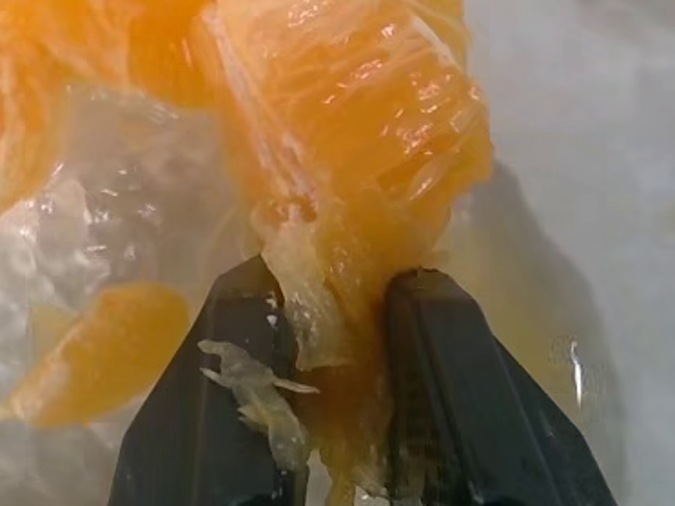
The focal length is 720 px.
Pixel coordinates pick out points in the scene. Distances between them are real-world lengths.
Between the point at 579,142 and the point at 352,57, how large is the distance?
6.3cm

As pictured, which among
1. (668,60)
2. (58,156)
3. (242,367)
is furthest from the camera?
(668,60)

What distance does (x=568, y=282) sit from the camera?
12.6cm

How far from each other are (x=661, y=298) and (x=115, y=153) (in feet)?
0.31

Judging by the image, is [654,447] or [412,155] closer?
[412,155]

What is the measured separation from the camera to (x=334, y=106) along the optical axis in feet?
0.27

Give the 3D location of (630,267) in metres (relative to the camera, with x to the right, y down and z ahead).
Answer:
(0.049, 0.002, 0.128)

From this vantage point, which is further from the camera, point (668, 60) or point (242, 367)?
point (668, 60)

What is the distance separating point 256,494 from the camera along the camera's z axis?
62mm

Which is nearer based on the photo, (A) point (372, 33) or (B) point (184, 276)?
(A) point (372, 33)

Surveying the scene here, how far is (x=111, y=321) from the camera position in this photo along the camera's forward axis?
10.3 centimetres

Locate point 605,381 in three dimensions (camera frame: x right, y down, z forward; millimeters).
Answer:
(43, 21, 122)

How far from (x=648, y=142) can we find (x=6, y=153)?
11.0 centimetres

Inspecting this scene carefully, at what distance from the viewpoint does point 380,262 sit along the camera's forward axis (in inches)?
3.28

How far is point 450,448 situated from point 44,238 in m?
0.07

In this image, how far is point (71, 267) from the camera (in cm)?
11.1

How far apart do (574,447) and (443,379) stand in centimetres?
1.4

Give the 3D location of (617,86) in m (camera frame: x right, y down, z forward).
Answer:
(0.051, -0.031, 0.135)

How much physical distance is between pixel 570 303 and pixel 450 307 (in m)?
0.05

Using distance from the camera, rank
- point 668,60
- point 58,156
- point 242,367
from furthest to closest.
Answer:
point 668,60 → point 58,156 → point 242,367

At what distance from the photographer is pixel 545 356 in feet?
0.40

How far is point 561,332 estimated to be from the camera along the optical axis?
0.12 meters

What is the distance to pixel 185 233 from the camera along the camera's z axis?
11.2 centimetres
